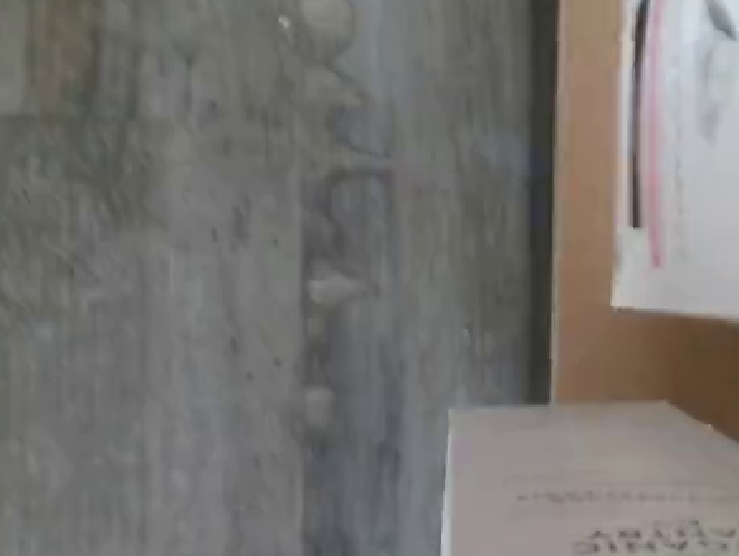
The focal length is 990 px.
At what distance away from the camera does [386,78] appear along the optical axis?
40.9cm

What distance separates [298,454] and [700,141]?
0.231m

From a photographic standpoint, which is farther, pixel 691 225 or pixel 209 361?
pixel 209 361

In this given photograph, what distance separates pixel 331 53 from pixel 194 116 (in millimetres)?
61

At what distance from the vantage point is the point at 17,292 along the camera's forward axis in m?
0.409

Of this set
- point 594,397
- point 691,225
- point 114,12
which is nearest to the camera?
point 691,225

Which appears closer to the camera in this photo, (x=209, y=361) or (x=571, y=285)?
(x=571, y=285)

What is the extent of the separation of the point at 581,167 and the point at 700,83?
0.340 ft

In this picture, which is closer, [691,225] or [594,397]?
[691,225]

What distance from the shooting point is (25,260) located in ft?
1.342

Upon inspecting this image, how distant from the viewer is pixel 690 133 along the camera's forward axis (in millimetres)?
245

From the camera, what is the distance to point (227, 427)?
0.410m

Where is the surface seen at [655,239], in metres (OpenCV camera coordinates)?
(0.081, -0.011, 0.279)

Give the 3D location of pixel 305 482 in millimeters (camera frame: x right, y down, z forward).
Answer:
(-26, 84, 410)

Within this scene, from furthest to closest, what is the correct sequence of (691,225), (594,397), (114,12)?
(114,12), (594,397), (691,225)

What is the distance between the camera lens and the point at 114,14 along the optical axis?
0.409m

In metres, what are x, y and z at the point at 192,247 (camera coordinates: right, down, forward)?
(-0.071, -0.012, 0.409)

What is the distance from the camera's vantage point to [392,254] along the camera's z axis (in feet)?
1.345

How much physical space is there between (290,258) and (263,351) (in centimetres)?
3.9

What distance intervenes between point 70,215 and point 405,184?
0.441 ft

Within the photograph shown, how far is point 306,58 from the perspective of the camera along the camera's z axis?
0.409 meters

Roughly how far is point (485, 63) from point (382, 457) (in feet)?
0.550

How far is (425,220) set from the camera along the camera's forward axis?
16.14 inches
